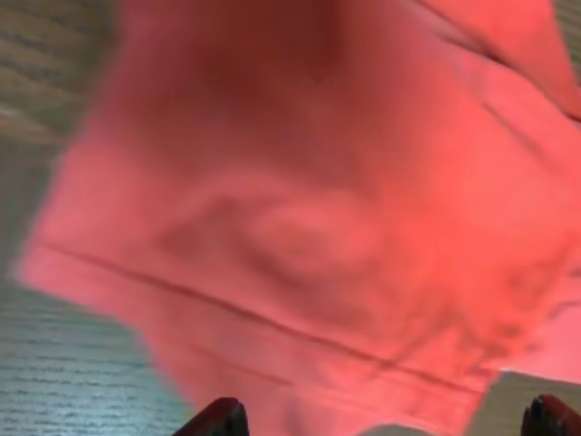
**What is the depth value of the spot at pixel (x=441, y=133) (cm)? Leave out the unit.**
24.2

**Need depth of the spot at pixel (x=195, y=368) from the camera. Answer in cm. Leave out the unit.**
22.8

**the depth at the spot at pixel (x=92, y=252) (cm)? Leave out the unit.**
22.3

